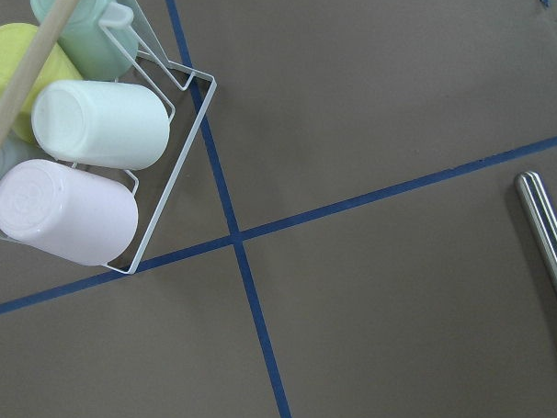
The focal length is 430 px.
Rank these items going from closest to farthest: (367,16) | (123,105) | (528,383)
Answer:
(123,105)
(528,383)
(367,16)

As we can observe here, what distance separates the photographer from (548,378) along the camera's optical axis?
398 millimetres

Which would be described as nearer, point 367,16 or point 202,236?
point 202,236

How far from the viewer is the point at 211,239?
440 mm

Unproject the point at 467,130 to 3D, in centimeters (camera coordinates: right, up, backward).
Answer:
(19.8, 8.2, -44.9)

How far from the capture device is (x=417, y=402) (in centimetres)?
40.0

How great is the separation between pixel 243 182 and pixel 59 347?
24.8cm

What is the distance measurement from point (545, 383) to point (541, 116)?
268 mm

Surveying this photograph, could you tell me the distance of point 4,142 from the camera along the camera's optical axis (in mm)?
306

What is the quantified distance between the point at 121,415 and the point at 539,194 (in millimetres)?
459

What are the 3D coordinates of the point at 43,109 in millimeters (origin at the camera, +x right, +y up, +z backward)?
(-168, 71, -306)

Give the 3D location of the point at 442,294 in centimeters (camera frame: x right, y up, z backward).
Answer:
(16.0, -8.4, -41.7)

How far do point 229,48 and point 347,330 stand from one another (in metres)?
0.329

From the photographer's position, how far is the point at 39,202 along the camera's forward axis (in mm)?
285

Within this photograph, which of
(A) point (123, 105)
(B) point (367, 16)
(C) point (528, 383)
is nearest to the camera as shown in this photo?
(A) point (123, 105)

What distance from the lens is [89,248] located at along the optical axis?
0.323 meters

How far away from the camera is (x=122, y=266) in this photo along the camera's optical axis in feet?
1.429

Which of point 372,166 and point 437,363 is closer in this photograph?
point 437,363

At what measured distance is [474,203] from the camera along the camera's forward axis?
433 millimetres

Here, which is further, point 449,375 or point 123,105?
point 449,375

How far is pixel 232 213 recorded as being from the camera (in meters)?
0.444

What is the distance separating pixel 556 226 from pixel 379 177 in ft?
0.570

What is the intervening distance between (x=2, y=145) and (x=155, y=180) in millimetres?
171
